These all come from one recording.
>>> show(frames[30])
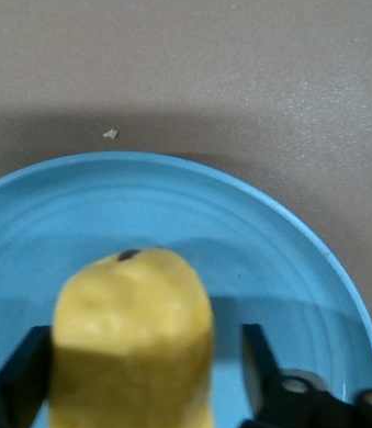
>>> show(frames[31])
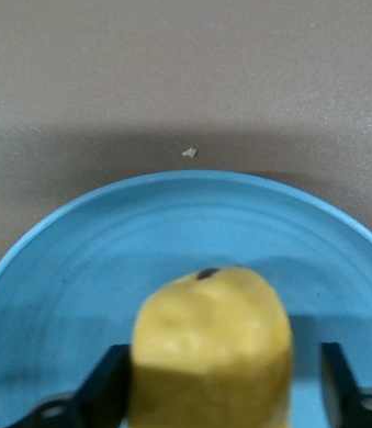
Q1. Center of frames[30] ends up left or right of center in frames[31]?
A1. right

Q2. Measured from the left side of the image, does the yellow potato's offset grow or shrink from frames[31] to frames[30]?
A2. shrink

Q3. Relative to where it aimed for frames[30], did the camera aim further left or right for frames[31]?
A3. left

